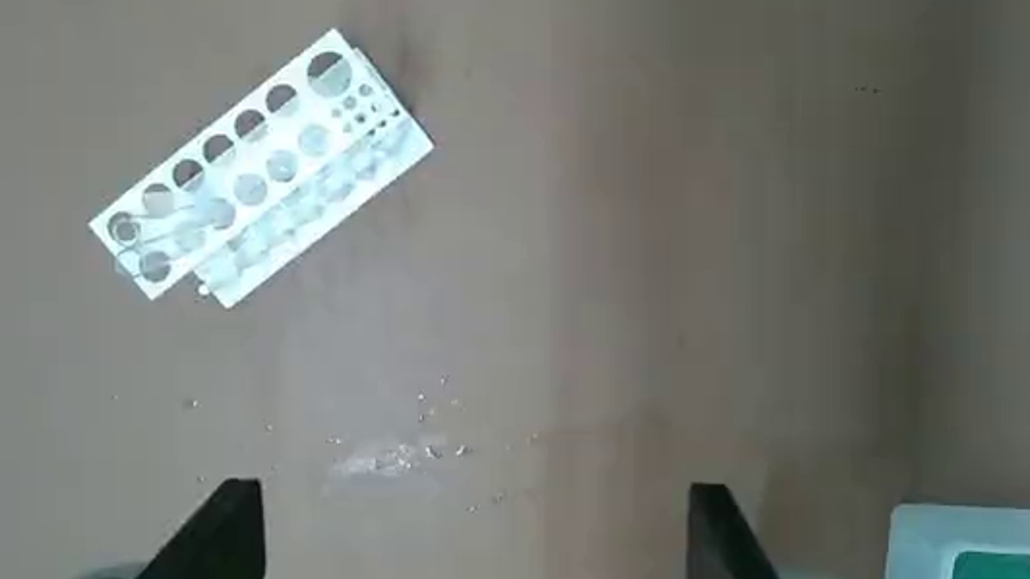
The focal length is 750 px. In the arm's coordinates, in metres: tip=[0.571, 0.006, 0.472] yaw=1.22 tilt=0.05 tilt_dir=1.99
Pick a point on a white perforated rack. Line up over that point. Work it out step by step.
White perforated rack: at (320, 136)
Spot straight below the gripper: (500, 260)
Offset right in the picture ≈ -0.124 m
Offset up in the picture ≈ 0.096 m
Picture right, in the arm's axes = (cos(yaw), sin(yaw)) = (cos(1.22), sin(1.22)) = (0.344, 0.939)
Picture up, in the arm's axes = (-sin(yaw), cos(yaw)) = (-0.939, 0.344)
Move = offset right × picture right + offset up × picture up = -0.124 × (0.344, 0.939) + 0.096 × (-0.939, 0.344) = (-0.133, -0.083) m
Target = tip + move = (0.571, 0.006) + (-0.133, -0.083) = (0.438, -0.077) m
Distance to move = √((-0.133)² + (-0.083)²) = 0.157 m
Lined up to begin with (within 0.02 m)? 0.157 ≥ 0.02, so no
